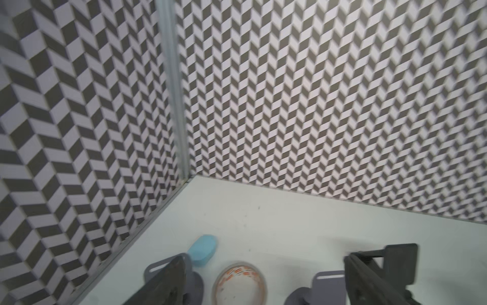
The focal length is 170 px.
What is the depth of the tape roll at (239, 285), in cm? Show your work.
Physical size ≈ 9.0 cm
Edge pixels: (214, 283), (265, 283)
Size in pixels = 265 - 214 = 51 px
Depth = focal length · physical size / size in pixels = 170 · 9.0 / 51 = 30.0 cm
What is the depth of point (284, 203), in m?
0.522
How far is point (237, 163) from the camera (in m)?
0.600
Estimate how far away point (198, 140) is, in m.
0.580
